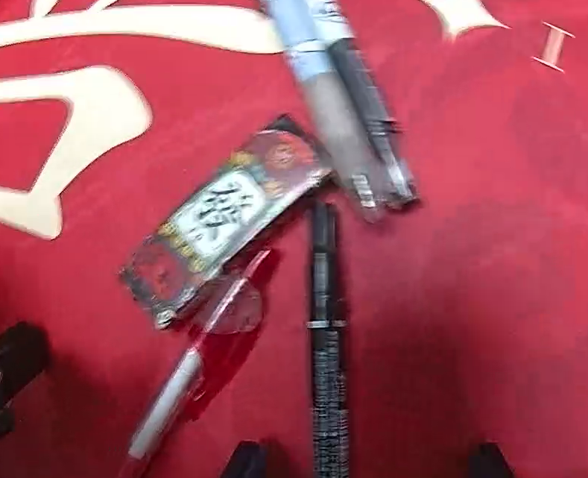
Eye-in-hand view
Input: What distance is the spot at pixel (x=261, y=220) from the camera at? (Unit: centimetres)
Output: 12.3
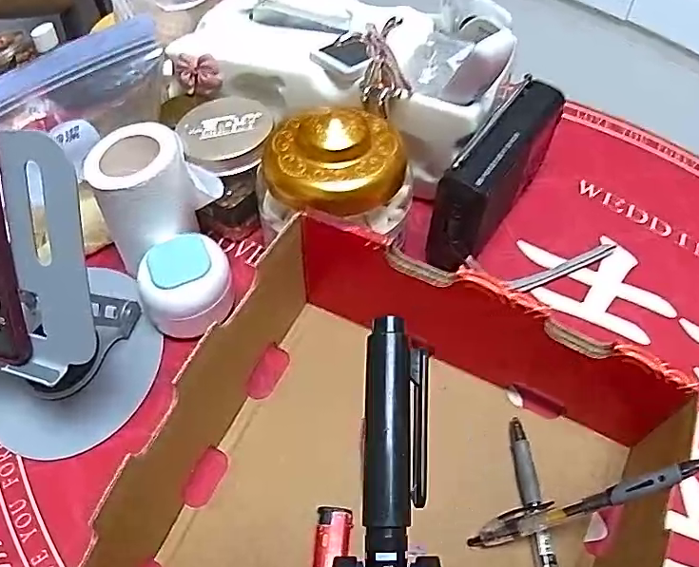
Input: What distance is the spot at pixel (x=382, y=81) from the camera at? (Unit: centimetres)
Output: 37.4
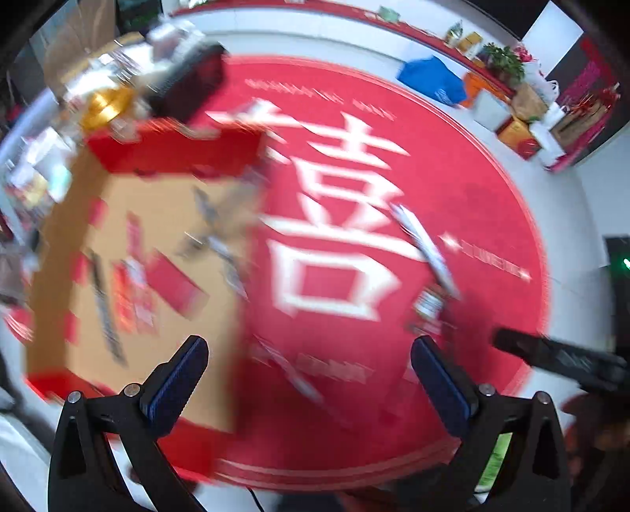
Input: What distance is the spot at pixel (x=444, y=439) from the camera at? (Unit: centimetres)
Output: 20.8
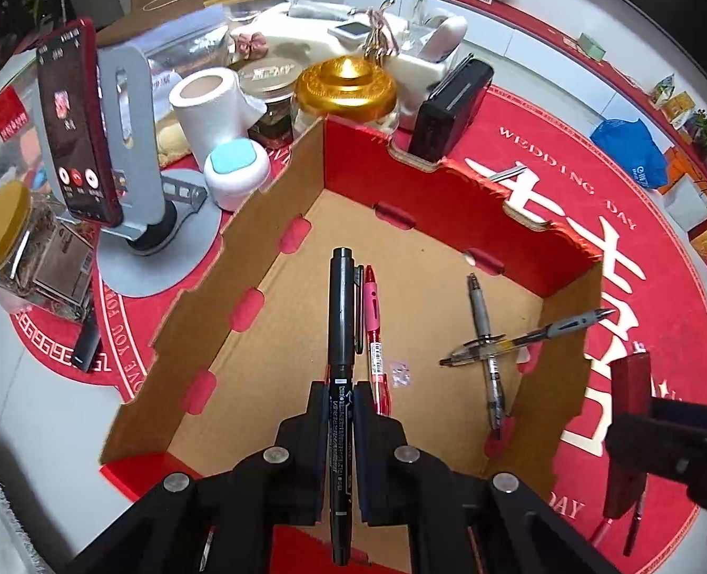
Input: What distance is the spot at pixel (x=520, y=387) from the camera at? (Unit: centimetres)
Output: 24.3
